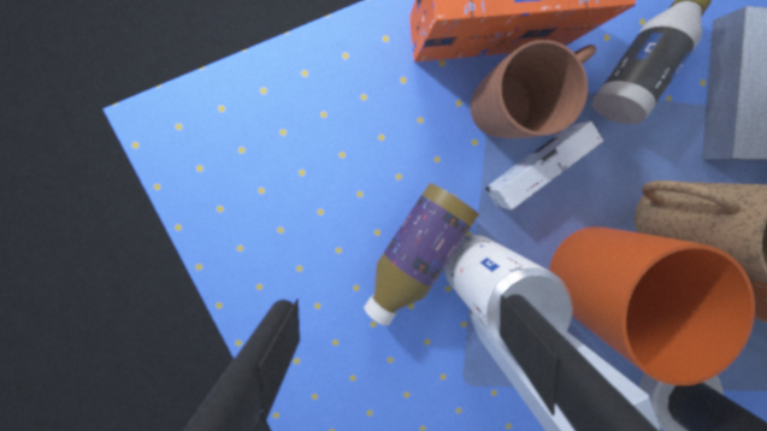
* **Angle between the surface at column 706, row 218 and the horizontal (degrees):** 89 degrees
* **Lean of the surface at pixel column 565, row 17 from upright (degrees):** 0 degrees
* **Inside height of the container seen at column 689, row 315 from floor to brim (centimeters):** 10.2 centimeters
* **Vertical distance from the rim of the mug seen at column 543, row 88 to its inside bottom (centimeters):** 7.5 centimeters
